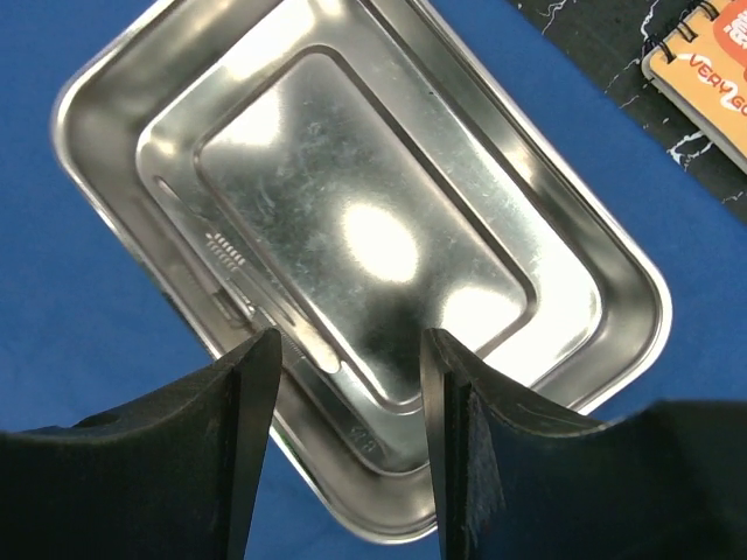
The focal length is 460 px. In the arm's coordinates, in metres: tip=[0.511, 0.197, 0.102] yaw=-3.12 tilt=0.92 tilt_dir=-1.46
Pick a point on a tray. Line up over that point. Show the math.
Tray: pixel (312, 168)
Spot straight below the gripper: (372, 323)
Gap right in the picture ≈ -0.029 m
Gap up in the picture ≈ 0.077 m
Picture right, in the arm's axes = (cos(yaw), sin(yaw)) = (cos(-3.12), sin(-3.12)) = (-1.000, -0.022)
Picture up, in the arm's axes = (-sin(yaw), cos(yaw)) = (0.022, -1.000)
Move = gap right × picture right + gap up × picture up = -0.029 × (-1.000, -0.022) + 0.077 × (0.022, -1.000) = (0.031, -0.076) m
New position = tip + move = (0.511, 0.197) + (0.031, -0.076) = (0.542, 0.121) m
Length of the move = √(0.031² + (-0.076)²) = 0.082 m
Lined up before moving (within 0.02 m)? 0.082 ≥ 0.02, so no
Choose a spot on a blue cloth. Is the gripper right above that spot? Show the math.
Blue cloth: pixel (91, 337)
Spot straight below the gripper: (372, 323)
Gap right in the picture ≈ -0.147 m
Gap up in the picture ≈ -0.008 m
Picture right, in the arm's axes = (cos(yaw), sin(yaw)) = (cos(-3.12), sin(-3.12)) = (-1.000, -0.022)
Picture up, in the arm's axes = (-sin(yaw), cos(yaw)) = (0.022, -1.000)
Move = gap right × picture right + gap up × picture up = -0.147 × (-1.000, -0.022) + (-0.008) × (0.022, -1.000) = (0.147, 0.011) m
New position = tip + move = (0.511, 0.197) + (0.147, 0.011) = (0.658, 0.208) m
Length of the move = √(0.147² + 0.011²) = 0.147 m
Lined up (within 0.02 m)? 0.147 ≥ 0.02, so no
